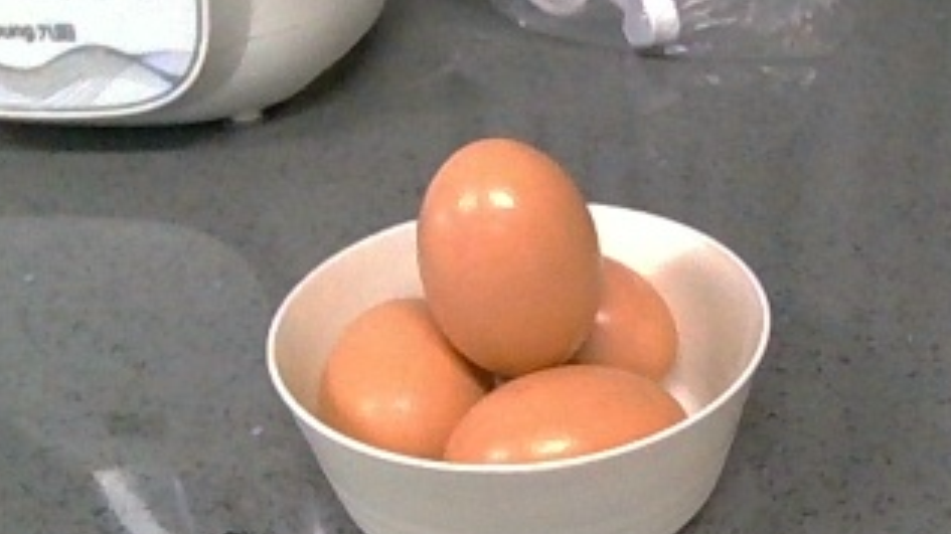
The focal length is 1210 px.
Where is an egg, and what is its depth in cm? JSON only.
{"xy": [508, 239], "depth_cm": 26.2}
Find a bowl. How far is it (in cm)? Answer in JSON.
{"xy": [557, 523], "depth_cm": 25.0}
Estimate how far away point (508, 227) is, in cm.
26.3
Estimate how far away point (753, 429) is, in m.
0.32
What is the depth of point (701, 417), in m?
0.25
